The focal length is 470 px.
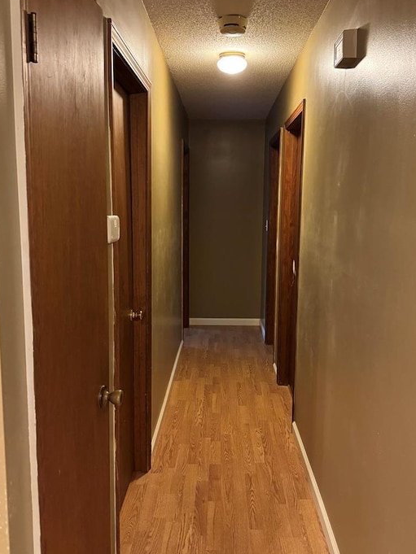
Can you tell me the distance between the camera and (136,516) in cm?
225

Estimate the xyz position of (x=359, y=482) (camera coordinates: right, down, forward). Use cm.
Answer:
(52, 71, 160)

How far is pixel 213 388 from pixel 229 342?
1243 millimetres

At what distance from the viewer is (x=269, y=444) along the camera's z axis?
2919mm

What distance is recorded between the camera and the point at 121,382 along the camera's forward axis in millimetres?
2241

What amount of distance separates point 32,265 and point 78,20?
64 cm

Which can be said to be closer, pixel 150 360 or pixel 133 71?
pixel 133 71

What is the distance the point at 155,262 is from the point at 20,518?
1947mm

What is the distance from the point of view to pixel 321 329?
226 centimetres

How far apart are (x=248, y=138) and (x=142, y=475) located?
3956mm

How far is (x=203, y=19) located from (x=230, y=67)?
0.55 metres

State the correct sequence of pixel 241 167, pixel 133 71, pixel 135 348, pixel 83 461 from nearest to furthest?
pixel 83 461
pixel 133 71
pixel 135 348
pixel 241 167

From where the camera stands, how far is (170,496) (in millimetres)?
2395

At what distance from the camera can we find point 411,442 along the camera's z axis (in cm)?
116

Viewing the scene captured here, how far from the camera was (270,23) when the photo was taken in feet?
7.90

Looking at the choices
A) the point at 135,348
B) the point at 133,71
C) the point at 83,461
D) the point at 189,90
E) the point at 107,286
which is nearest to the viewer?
the point at 83,461

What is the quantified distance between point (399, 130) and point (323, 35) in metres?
1.26

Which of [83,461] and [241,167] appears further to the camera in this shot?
[241,167]

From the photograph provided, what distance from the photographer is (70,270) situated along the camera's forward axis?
1.13 m

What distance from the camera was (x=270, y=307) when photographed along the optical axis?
478cm

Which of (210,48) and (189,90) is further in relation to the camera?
(189,90)

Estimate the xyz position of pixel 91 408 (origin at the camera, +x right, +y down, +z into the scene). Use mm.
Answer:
(-327, 371, 1322)

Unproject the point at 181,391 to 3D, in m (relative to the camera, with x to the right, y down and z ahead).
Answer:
(-0.21, 0.91, 3.71)
